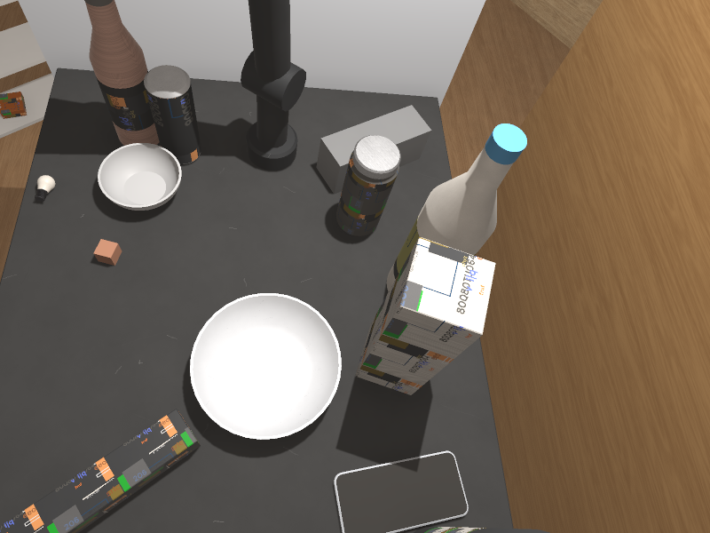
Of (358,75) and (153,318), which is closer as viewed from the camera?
(153,318)

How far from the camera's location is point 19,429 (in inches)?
21.15

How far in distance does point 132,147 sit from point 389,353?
0.440 m

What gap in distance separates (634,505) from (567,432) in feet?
0.506

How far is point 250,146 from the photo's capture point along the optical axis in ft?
2.324

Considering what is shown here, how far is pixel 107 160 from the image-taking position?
2.169 feet

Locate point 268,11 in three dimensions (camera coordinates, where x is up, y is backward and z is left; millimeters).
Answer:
(253, -507, 86)

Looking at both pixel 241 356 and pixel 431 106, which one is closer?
pixel 241 356

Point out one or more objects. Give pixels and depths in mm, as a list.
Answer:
- box (427, 316): 422 mm
- bowl (265, 366): 605 mm
- block (389, 126): 722 mm
- can (174, 111): 620 mm

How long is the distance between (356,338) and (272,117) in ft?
0.988

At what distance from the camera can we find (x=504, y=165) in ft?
1.429

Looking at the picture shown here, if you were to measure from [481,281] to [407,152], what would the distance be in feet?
1.172

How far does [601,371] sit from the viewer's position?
0.722 metres

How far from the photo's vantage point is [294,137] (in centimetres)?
72.5

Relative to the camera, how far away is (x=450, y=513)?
1.846ft

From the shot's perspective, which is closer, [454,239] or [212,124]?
[454,239]

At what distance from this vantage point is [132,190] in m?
0.680

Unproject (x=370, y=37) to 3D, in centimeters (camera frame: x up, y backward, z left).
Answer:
(33.1, -74.1, -2.3)
